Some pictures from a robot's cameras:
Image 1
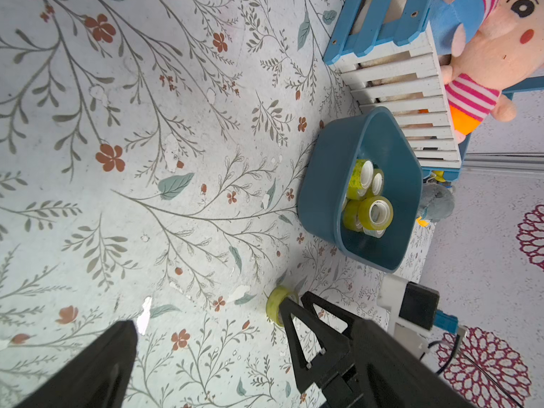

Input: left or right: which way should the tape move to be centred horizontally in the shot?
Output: left
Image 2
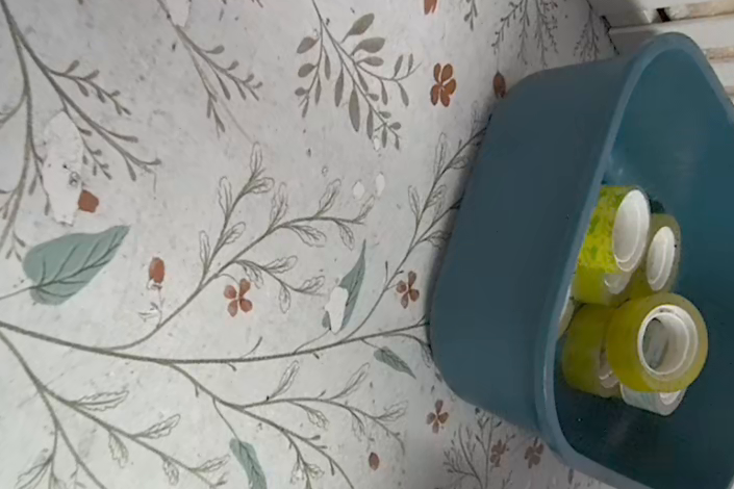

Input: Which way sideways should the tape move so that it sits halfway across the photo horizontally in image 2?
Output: left
